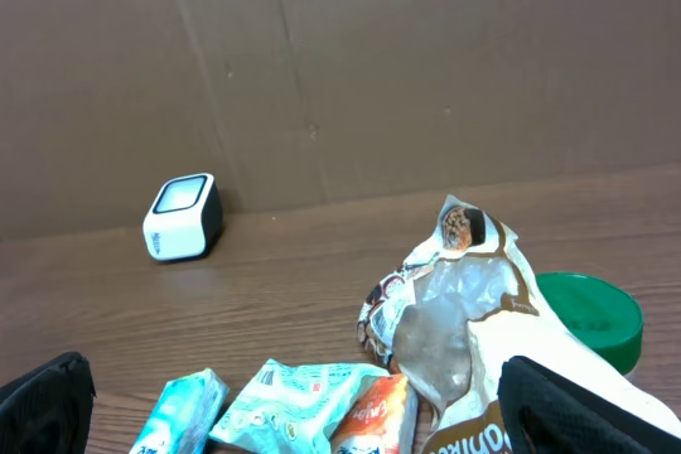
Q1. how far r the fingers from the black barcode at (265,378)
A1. 23.6 centimetres

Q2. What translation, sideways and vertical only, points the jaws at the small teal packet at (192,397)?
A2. 8.3 centimetres left, 16.6 centimetres down

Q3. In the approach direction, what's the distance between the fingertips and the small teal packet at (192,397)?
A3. 14.5 centimetres

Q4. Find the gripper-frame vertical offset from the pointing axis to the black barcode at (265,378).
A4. 16.6 centimetres down

